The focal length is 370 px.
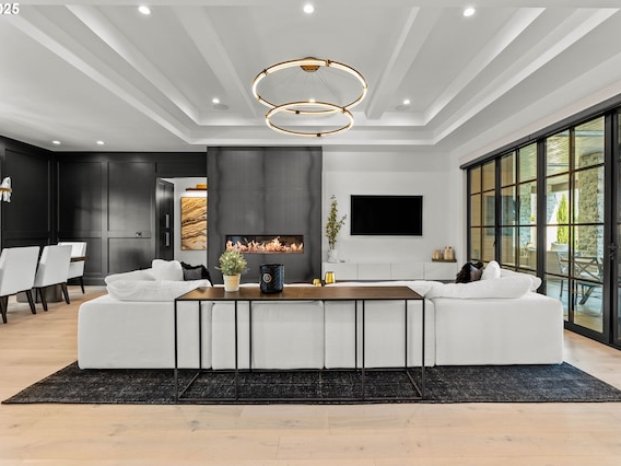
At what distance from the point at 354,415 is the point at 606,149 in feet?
11.5

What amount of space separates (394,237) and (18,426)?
6.07 m

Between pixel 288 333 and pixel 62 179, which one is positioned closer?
pixel 288 333

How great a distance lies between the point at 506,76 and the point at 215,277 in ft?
18.0

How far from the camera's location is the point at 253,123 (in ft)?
20.4

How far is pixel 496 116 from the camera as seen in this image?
501 centimetres

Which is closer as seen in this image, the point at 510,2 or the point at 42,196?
the point at 510,2

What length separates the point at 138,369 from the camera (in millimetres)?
3044

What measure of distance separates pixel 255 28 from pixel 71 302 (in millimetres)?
4941

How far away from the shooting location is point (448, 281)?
6.78 metres

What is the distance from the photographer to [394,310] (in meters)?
2.90

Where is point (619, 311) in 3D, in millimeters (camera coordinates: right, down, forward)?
(2951, 747, 3481)

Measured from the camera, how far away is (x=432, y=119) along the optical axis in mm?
5695

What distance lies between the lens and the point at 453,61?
13.5 ft

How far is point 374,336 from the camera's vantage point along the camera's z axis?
2.90 metres

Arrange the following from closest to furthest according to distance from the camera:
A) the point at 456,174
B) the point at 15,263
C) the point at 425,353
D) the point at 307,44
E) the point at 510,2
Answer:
the point at 510,2 < the point at 425,353 < the point at 307,44 < the point at 15,263 < the point at 456,174

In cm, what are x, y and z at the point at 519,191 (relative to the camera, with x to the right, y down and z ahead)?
(291, -57, 510)

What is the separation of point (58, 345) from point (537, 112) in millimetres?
5905

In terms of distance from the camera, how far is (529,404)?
7.90 ft

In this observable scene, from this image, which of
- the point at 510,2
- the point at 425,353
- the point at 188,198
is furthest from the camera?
the point at 188,198

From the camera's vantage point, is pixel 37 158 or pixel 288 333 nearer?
pixel 288 333

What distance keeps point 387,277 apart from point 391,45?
13.5 ft

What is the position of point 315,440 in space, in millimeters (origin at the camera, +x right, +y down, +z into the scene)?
(28, 1134, 2035)
